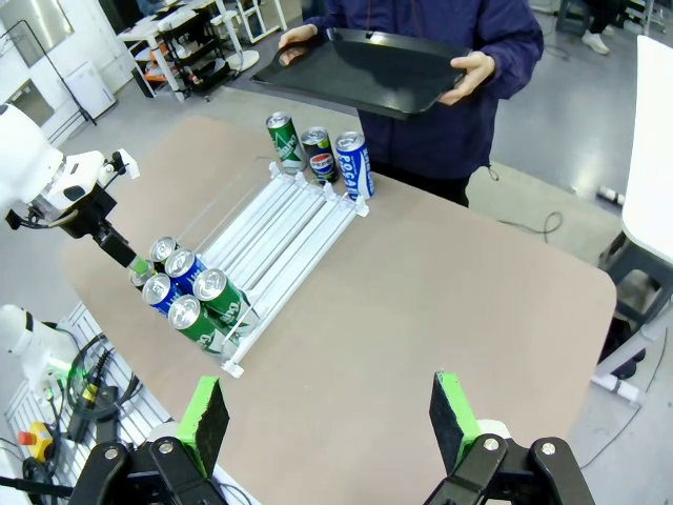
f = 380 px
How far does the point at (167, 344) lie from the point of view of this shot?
About 63.9 cm.
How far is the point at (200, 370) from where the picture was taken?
About 59.7 cm.
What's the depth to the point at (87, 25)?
About 277.8 cm.
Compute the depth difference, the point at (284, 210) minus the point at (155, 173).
About -18.9 cm.
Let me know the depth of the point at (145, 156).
About 99.3 cm.
